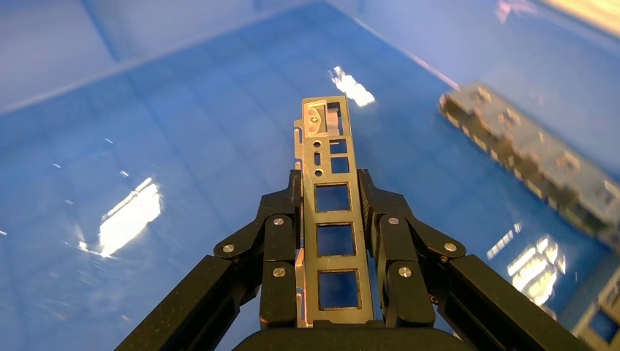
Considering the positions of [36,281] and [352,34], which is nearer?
[36,281]

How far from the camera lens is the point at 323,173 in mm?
160

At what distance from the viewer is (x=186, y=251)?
0.550ft

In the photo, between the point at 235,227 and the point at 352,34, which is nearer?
the point at 235,227

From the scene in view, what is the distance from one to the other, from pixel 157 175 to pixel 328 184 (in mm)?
108

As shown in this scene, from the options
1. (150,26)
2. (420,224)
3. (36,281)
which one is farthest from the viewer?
(150,26)

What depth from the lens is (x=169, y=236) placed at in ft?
0.564

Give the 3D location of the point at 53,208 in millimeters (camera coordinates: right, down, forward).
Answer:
(-147, 16, 180)

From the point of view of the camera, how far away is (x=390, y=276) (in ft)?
0.300

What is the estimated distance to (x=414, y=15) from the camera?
0.239 m

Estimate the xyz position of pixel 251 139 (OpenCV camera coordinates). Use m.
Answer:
(-0.039, -0.026, 0.210)

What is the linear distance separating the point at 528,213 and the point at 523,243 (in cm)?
2.0

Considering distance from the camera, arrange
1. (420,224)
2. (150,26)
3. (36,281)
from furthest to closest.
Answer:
(150,26), (36,281), (420,224)

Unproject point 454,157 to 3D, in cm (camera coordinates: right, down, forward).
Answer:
(9.2, -1.4, 20.3)

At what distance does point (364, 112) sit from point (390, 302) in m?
0.161

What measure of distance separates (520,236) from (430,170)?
6.0cm

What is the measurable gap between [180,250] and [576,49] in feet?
0.780

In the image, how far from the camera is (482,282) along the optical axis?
0.296 ft

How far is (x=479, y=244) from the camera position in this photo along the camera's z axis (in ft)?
0.558

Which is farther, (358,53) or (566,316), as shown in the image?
(358,53)

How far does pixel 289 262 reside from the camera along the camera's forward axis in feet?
0.324

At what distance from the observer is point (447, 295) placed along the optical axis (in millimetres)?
103

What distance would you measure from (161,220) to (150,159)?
0.151ft
